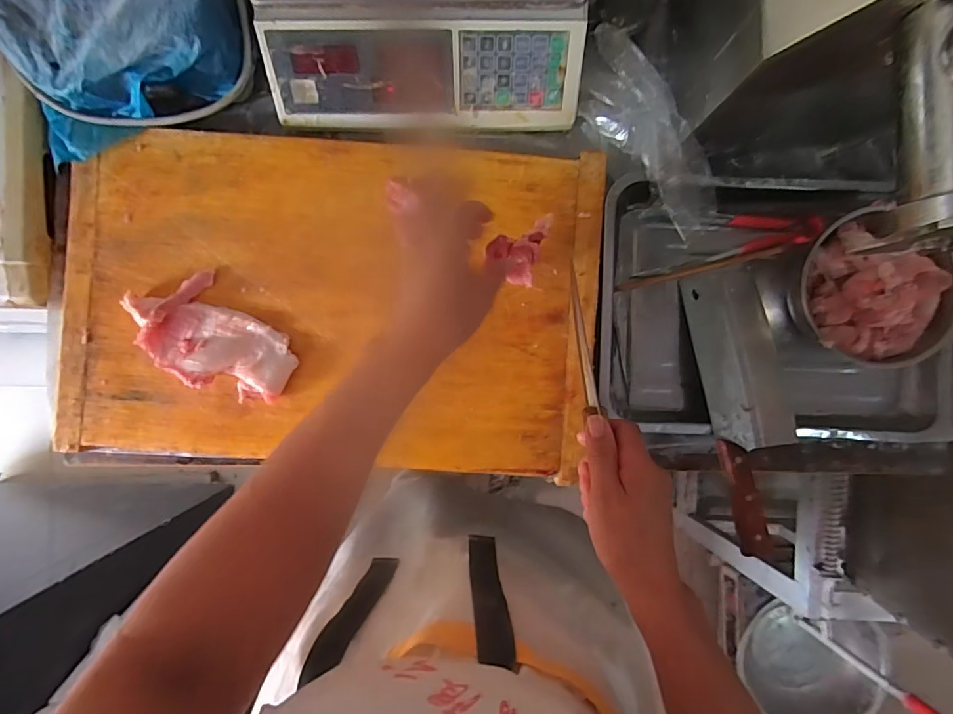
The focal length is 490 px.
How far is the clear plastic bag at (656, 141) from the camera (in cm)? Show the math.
Edges: (586, 55), (714, 214)
True size: about 22.2 cm
Size in pixels = sqrt((714 - 586)^2 + (214 - 55)^2) = 204 px
Distance = focal length * true size / size in pixels = 490 * 22.2 / 204 = 53.3 cm
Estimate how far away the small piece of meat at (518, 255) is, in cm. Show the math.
Edges: (549, 214), (526, 287)
True size: about 7.6 cm
Size in pixels = sqrt((549 - 526)^2 + (287 - 214)^2) = 77 px
Distance = focal length * true size / size in pixels = 490 * 7.6 / 77 = 48.4 cm
